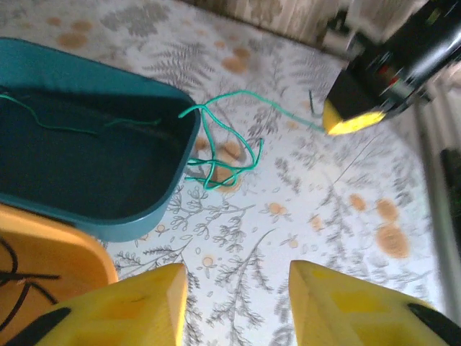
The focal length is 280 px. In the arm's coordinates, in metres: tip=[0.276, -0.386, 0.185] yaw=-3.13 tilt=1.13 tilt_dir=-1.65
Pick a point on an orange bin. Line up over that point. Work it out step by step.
Orange bin: at (57, 248)
Spot straight below the gripper: (200, 343)
Error right in the image ~ -0.112 m
Error up in the image ~ 0.053 m
Image right, in the arm's axes = (cos(yaw), sin(yaw)) = (cos(-3.13), sin(-3.13)) = (-1.000, -0.012)
Image up, in the arm's axes = (-sin(yaw), cos(yaw)) = (0.012, -1.000)
Move = error right * image right + error up * image up = -0.112 * (-1.000, -0.012) + 0.053 * (0.012, -1.000) = (0.113, -0.052) m
Target = tip + move = (0.276, -0.386) + (0.113, -0.052) = (0.389, -0.438) m
Length of the move = sqrt(0.113**2 + (-0.052)**2) = 0.124 m
Already lined up (within 0.02 m)? 0.124 >= 0.02, so no
